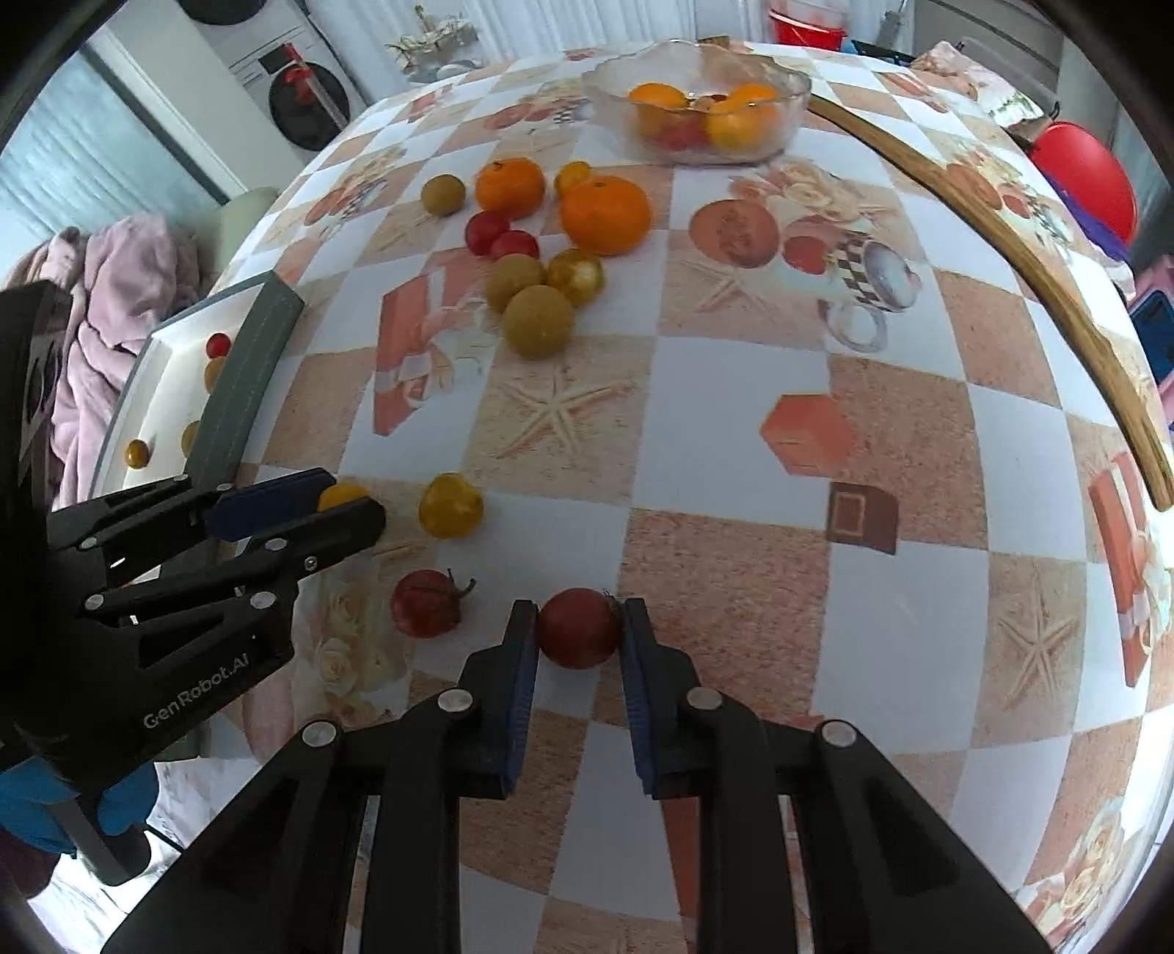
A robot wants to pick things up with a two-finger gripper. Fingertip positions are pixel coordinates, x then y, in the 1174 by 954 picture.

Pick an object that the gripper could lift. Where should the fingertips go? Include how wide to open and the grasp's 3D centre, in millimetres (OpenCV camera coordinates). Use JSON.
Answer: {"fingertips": [[365, 604], [525, 606]], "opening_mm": 62, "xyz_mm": [-45, 34, 140]}

